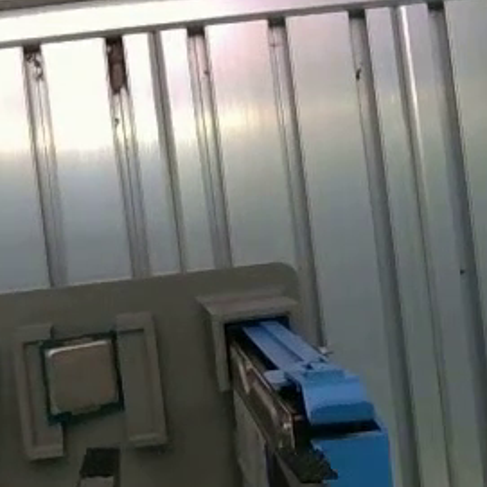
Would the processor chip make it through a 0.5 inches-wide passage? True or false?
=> False.
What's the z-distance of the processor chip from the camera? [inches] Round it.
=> 13
